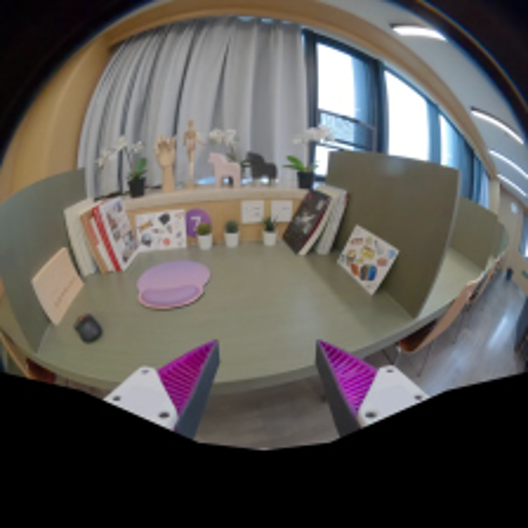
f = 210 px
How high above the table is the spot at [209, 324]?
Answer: 0.0 inches.
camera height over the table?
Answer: 12.9 inches.
